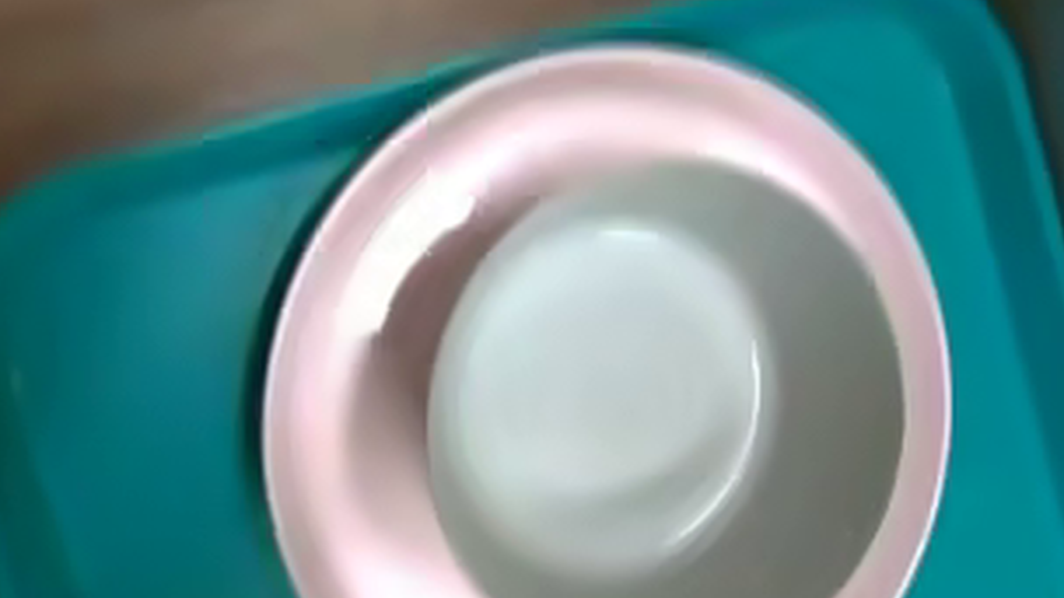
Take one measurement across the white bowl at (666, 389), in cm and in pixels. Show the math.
Physical span: about 12.3 cm
Opposite edges: (488, 596), (842, 242)
Span in the image = sqrt((842 - 488)^2 + (596 - 242)^2) = 501 px
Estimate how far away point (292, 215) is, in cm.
28.7
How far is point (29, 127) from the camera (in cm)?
27.2
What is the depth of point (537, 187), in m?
0.30
